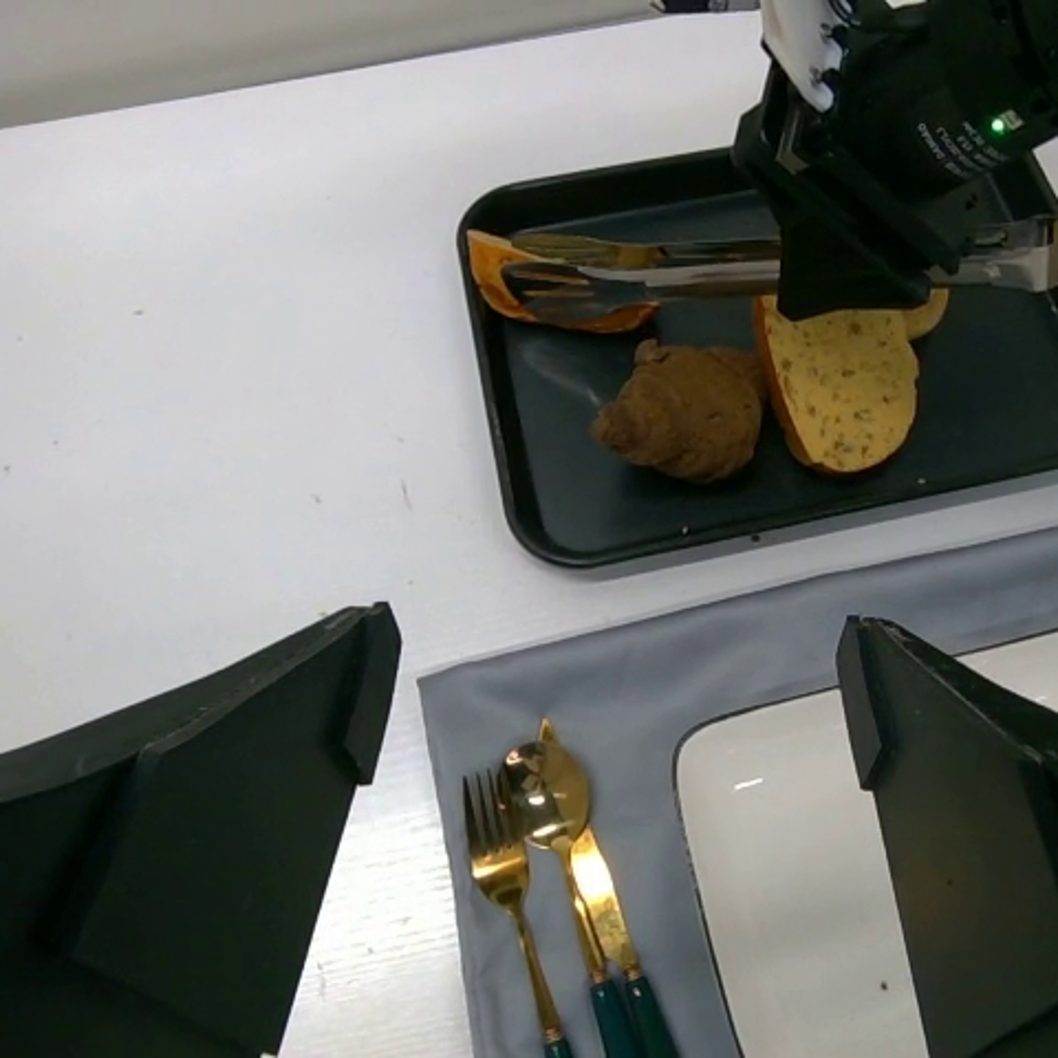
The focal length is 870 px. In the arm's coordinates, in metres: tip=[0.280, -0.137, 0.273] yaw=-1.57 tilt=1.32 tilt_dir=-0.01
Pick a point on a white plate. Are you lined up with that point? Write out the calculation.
White plate: pixel (803, 915)
Where the gripper would land, going straight down: (618, 818)
Error right in the picture ≈ 0.078 m
Error up in the picture ≈ -0.039 m
Picture right, in the arm's axes = (cos(yaw), sin(yaw)) = (cos(-1.57), sin(-1.57)) = (0.001, -1.000)
Picture up, in the arm's axes = (-sin(yaw), cos(yaw)) = (1.000, 0.001)
Move = error right × picture right + error up × picture up = 0.078 × (0.001, -1.000) + (-0.039) × (1.000, 0.001) = (-0.039, -0.078) m
New position = tip + move = (0.280, -0.137) + (-0.039, -0.078) = (0.241, -0.215) m
Distance to move = √((-0.039)² + (-0.078)²) = 0.087 m
Lined up (within 0.02 m)? 0.087 ≥ 0.02, so no
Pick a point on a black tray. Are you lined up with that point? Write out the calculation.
Black tray: pixel (1037, 384)
Where the gripper would land, going straight down: (618, 818)
Error right in the picture ≈ 0.225 m
Error up in the picture ≈ 0.230 m
Picture right, in the arm's axes = (cos(yaw), sin(yaw)) = (cos(-1.57), sin(-1.57)) = (0.001, -1.000)
Picture up, in the arm's axes = (-sin(yaw), cos(yaw)) = (1.000, 0.001)
Move = error right × picture right + error up × picture up = 0.225 × (0.001, -1.000) + 0.230 × (1.000, 0.001) = (0.230, -0.225) m
New position = tip + move = (0.280, -0.137) + (0.230, -0.225) = (0.510, -0.362) m
Distance to move = √(0.230² + (-0.225)²) = 0.322 m
Lined up (within 0.02 m)? 0.322 ≥ 0.02, so no
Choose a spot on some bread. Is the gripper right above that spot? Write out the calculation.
Bread: pixel (840, 369)
Where the gripper would land, going straight down: (618, 818)
Error right in the picture ≈ 0.106 m
Error up in the picture ≈ 0.210 m
Picture right, in the arm's axes = (cos(yaw), sin(yaw)) = (cos(-1.57), sin(-1.57)) = (0.001, -1.000)
Picture up, in the arm's axes = (-sin(yaw), cos(yaw)) = (1.000, 0.001)
Move = error right × picture right + error up × picture up = 0.106 × (0.001, -1.000) + 0.210 × (1.000, 0.001) = (0.210, -0.106) m
New position = tip + move = (0.280, -0.137) + (0.210, -0.106) = (0.490, -0.243) m
Distance to move = √(0.210² + (-0.106)²) = 0.235 m
Lined up (within 0.02 m)? 0.235 ≥ 0.02, so no
